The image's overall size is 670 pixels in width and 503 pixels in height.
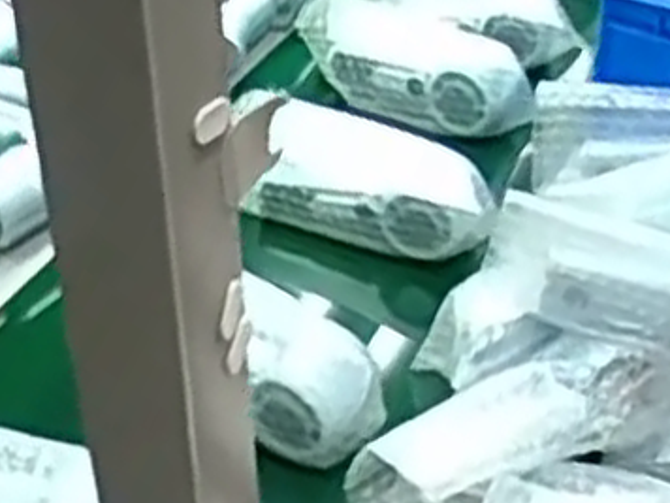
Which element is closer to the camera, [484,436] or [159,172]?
[159,172]

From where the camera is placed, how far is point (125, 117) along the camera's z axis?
12.71 inches

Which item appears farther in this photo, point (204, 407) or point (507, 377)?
point (507, 377)

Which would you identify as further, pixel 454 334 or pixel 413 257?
pixel 413 257

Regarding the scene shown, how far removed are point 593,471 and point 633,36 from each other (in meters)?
0.325

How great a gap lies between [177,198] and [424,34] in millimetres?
733

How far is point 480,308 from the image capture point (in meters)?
0.769

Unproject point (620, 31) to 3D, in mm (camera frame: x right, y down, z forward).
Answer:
(190, -147, 879)

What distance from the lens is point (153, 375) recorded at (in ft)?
1.227

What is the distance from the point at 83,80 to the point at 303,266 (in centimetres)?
65.6

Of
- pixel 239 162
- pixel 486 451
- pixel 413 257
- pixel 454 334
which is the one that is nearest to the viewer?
pixel 239 162

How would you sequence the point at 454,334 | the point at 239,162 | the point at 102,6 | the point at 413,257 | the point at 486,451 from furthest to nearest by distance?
the point at 413,257 > the point at 454,334 > the point at 486,451 > the point at 239,162 > the point at 102,6

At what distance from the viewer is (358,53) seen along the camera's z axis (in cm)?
106.9

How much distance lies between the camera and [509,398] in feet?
2.366

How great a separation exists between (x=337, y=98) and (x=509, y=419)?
428 mm

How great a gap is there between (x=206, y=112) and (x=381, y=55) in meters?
0.731

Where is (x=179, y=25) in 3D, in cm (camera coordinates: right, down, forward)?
(-3.7, -5.4, 31.7)

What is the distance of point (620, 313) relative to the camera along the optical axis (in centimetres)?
72.9

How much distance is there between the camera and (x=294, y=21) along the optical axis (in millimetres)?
1115

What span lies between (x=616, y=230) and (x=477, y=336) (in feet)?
0.335

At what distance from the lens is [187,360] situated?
36.6 cm

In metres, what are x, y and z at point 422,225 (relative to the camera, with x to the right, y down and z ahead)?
(0.060, -0.018, 0.899)

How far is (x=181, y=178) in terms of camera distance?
1.105 feet
